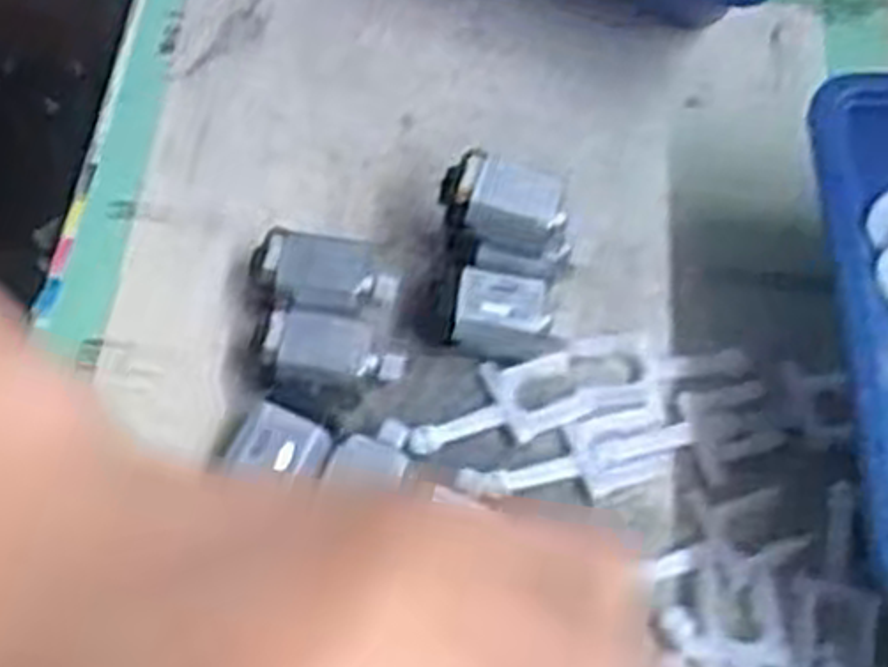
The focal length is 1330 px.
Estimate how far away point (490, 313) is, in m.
0.30
